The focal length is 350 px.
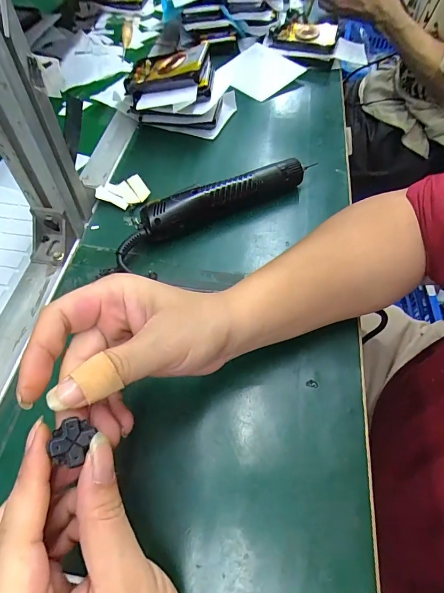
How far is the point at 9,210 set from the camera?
407 mm

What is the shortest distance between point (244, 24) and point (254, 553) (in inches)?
29.18

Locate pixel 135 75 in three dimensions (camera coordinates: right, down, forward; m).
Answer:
(-0.117, -0.299, 0.475)

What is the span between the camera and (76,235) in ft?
1.253

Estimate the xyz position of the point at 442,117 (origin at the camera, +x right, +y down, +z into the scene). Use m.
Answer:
(0.454, -0.367, 0.722)

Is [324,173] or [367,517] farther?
[324,173]

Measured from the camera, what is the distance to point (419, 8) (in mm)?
673

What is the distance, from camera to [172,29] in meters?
0.629

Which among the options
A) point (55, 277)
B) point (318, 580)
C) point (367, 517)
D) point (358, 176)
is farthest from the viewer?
point (358, 176)

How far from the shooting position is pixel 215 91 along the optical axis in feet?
2.145

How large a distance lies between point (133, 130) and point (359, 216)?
34.7 cm

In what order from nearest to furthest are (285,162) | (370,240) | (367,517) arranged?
(367,517) < (370,240) < (285,162)

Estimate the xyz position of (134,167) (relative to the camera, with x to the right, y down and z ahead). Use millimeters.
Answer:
(-120, -176, 481)

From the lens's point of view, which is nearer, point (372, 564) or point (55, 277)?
point (372, 564)

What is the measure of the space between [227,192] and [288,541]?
319mm

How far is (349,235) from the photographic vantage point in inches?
11.66

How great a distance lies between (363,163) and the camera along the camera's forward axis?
79.9cm

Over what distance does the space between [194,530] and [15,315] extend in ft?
0.798

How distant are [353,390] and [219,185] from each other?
245 mm

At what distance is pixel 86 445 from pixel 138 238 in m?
0.226

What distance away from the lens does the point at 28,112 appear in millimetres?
275

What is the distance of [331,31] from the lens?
0.609 meters

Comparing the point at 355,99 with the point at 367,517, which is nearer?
the point at 367,517
